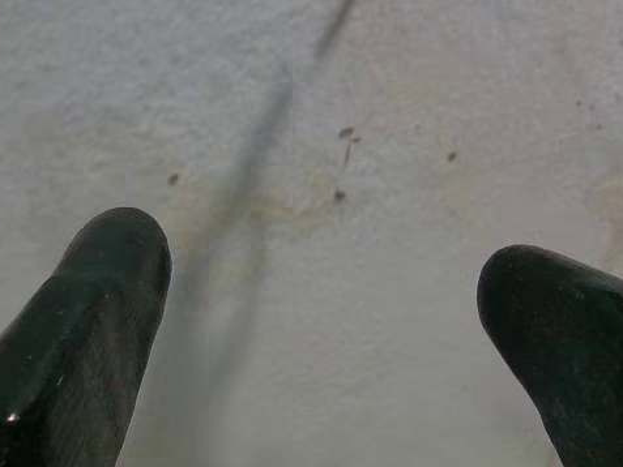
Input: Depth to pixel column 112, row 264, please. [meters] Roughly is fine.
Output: 0.08 m.
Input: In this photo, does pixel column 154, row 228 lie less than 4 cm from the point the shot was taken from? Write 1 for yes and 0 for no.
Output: 0
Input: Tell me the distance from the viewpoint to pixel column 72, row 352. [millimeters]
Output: 63 mm.
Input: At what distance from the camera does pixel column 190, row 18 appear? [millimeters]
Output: 154 mm.
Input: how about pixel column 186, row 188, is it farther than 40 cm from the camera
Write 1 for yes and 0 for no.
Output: 0
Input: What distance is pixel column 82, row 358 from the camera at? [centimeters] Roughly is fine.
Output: 6 cm.
